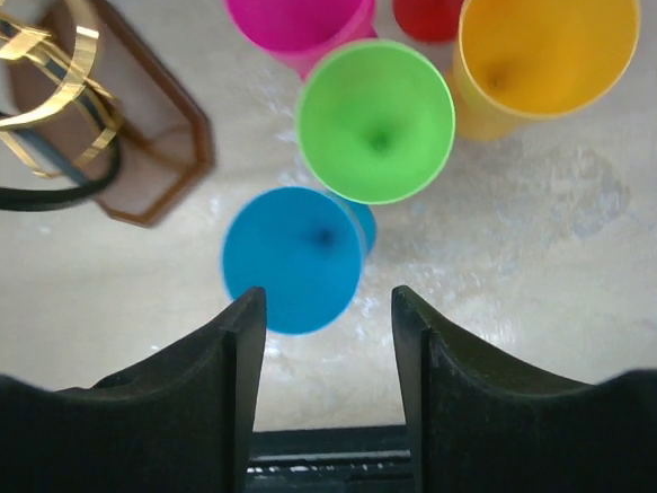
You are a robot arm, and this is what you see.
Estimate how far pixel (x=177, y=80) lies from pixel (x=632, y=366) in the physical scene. 48.9 centimeters.
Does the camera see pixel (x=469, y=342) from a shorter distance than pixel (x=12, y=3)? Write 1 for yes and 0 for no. 1
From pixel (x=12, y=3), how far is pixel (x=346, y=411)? 50.9 centimeters.
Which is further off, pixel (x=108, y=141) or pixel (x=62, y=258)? Pixel (x=62, y=258).
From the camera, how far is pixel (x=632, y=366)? 39.0 centimeters.
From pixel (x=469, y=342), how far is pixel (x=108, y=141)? 38.9 centimeters.
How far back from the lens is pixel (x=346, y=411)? 43.3 centimeters.
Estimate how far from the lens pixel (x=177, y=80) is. 41.0 centimeters.
